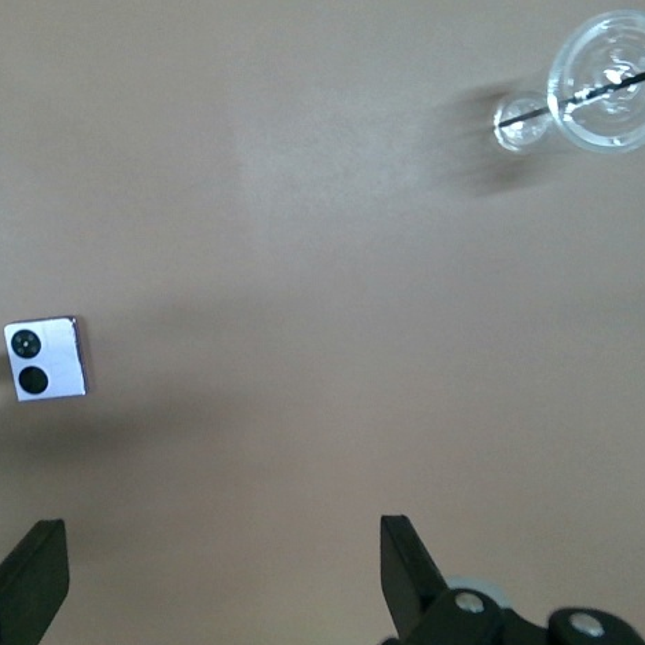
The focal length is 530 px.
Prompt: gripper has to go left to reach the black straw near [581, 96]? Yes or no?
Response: No.

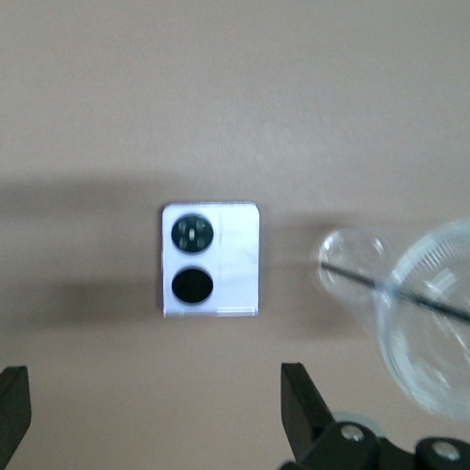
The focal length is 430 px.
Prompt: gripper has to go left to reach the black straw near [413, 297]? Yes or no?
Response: No.

